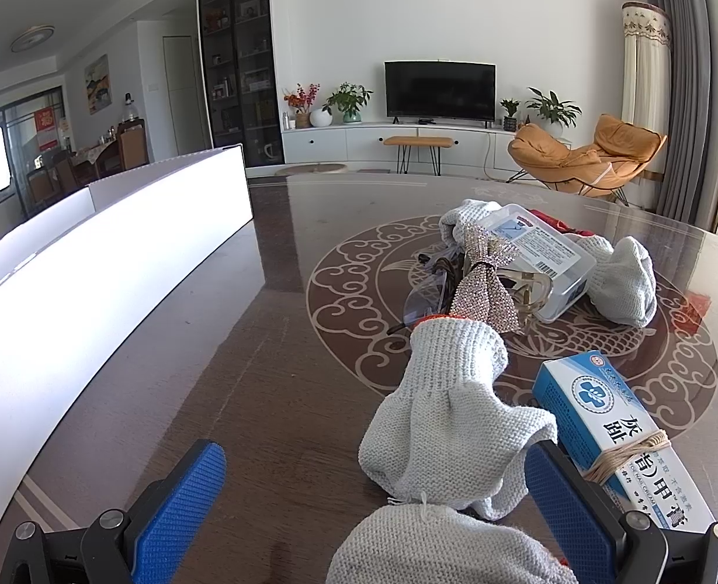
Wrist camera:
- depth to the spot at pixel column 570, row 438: 5.3 inches.
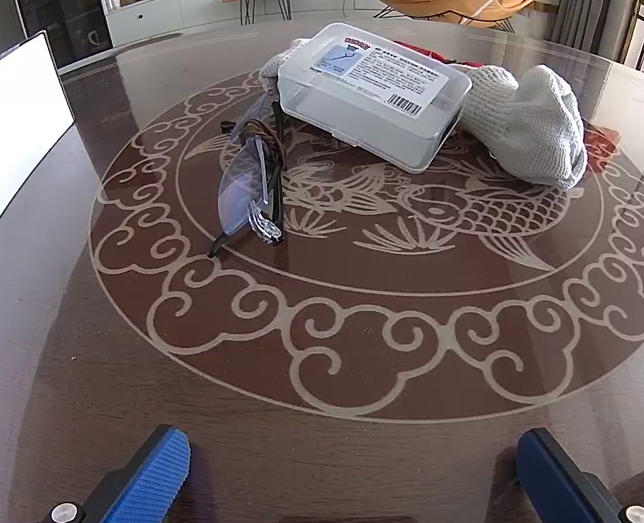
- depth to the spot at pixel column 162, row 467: 3.6 inches.
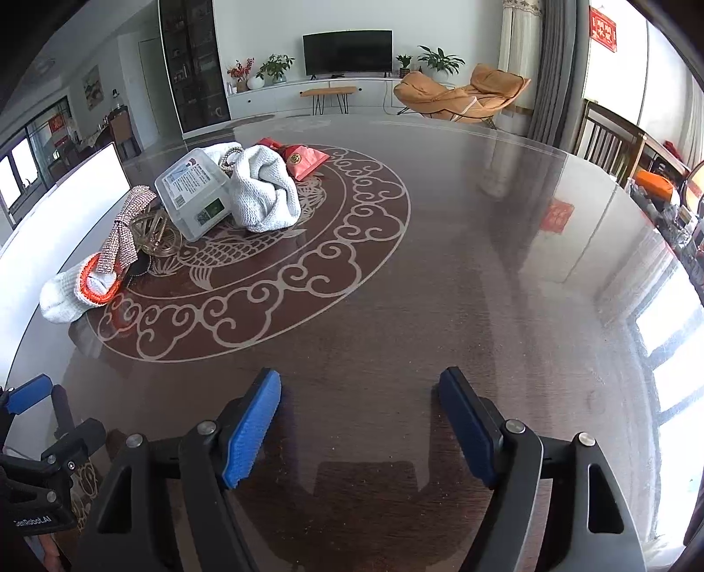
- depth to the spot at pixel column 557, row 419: 4.1 inches.
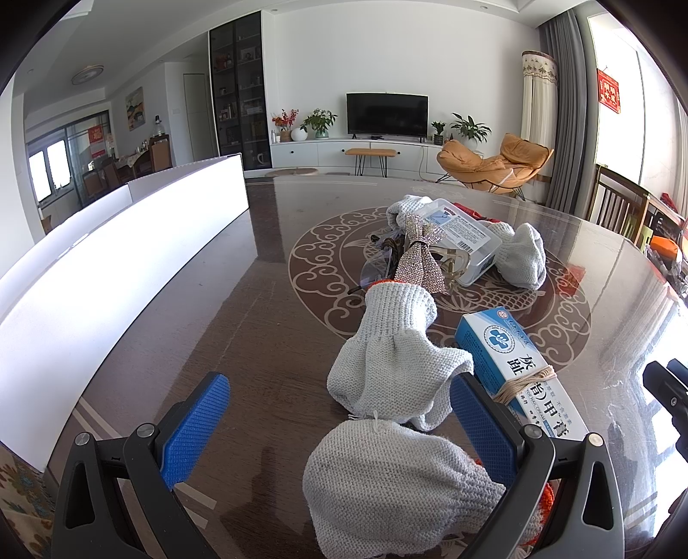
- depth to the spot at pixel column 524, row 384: 4.8 inches.
